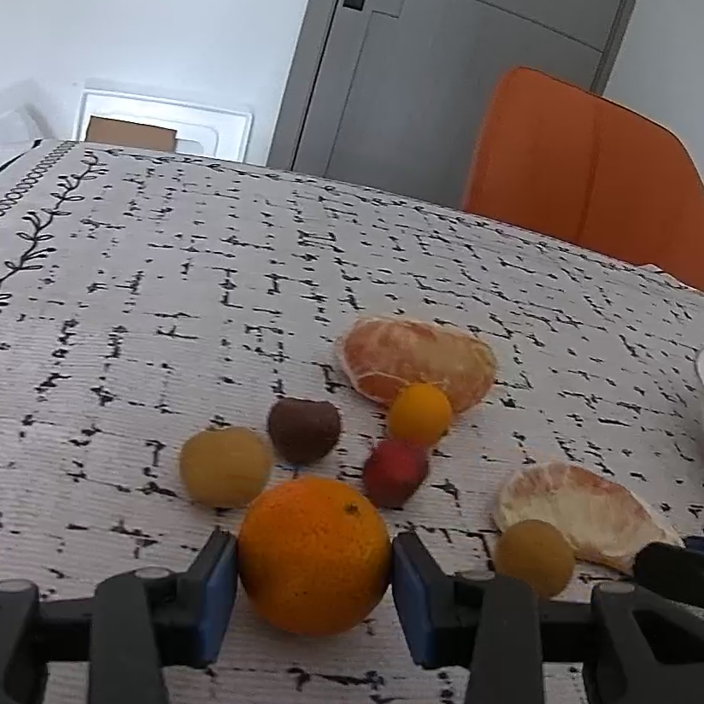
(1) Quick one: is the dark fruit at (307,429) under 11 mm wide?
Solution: no
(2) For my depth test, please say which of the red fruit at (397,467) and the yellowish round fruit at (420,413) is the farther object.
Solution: yellowish round fruit
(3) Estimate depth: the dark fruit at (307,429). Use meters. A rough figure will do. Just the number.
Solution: 0.22
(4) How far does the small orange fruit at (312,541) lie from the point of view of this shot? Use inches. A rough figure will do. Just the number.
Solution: 5
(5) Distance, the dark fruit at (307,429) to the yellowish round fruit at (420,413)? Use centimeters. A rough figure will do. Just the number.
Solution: 5
